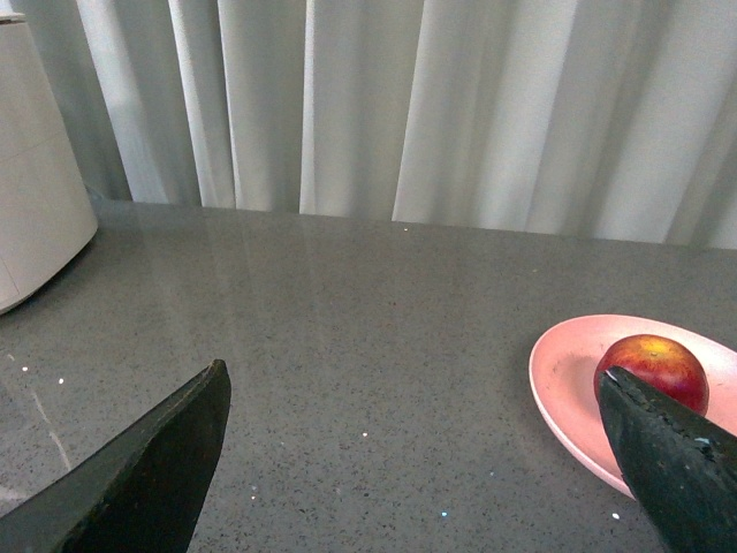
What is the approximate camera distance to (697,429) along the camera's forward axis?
3.01 inches

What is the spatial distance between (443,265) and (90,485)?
58.3cm

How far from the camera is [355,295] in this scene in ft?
1.850

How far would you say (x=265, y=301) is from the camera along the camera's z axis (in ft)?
1.818

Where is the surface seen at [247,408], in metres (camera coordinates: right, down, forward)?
(-0.108, 0.112, 0.409)

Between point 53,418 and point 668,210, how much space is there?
31.11 inches

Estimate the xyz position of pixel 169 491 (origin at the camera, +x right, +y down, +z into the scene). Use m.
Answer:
(-0.033, 0.035, 0.077)

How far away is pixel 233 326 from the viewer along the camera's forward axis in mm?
512

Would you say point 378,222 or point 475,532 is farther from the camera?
point 378,222

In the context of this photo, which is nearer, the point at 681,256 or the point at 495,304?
the point at 495,304

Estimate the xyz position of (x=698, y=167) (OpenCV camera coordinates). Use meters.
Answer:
(0.462, -0.161, 0.635)

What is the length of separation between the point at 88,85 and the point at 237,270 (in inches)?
16.60

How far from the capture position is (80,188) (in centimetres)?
62.5

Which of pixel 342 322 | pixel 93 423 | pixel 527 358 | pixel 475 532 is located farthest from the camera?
pixel 342 322

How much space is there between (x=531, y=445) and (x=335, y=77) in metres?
0.515

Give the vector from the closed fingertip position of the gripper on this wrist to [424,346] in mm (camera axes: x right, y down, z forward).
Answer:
(51, 45, 381)

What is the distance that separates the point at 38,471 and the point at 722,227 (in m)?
0.874

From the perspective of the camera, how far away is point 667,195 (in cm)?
64.8

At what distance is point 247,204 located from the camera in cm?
76.2

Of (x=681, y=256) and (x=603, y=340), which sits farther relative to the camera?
(x=681, y=256)

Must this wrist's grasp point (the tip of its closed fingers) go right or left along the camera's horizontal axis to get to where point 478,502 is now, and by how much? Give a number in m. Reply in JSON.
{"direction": "right", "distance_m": 0.072}

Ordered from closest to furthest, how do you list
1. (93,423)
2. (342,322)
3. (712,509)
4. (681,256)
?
(712,509) < (93,423) < (342,322) < (681,256)

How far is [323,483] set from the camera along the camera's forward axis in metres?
0.346

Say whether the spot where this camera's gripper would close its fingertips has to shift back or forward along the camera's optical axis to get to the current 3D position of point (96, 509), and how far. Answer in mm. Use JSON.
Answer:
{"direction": "back", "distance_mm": 41}

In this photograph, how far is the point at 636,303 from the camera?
550 millimetres

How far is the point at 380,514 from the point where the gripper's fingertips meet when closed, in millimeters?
267

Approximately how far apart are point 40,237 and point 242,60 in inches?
13.48
